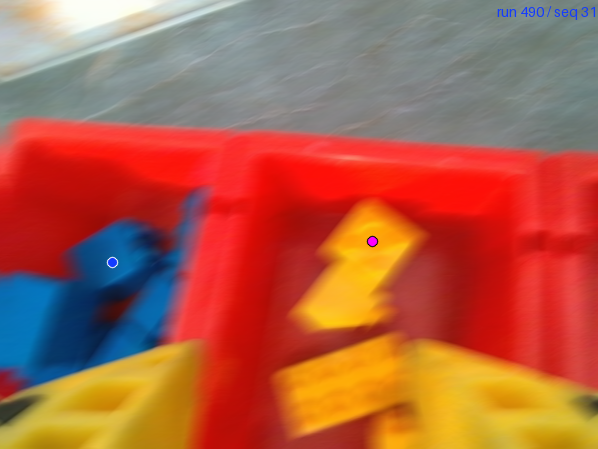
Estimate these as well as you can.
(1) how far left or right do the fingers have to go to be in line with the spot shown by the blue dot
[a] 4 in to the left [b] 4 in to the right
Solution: a
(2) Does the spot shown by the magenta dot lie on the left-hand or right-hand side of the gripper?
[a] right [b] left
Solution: a
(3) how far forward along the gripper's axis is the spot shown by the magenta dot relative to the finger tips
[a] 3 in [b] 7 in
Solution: a
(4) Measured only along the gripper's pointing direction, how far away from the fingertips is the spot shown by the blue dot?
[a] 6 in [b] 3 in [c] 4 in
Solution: c
